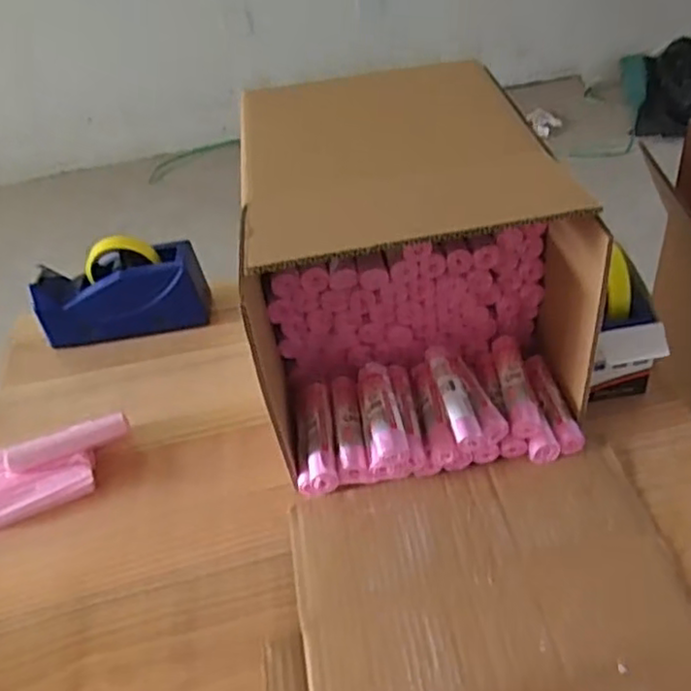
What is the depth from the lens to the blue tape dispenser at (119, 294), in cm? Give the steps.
Edges: (32, 308), (206, 279)
Real size parallel to the image plane ≈ 22.3 cm
Size in pixels = √((206 − 32)² + (308 − 279)²) = 176 px
Focal length ≈ 680 px
Distance from the camera = focal length × real size / size in pixels = 680 × 22.3 / 176 = 86.2 cm
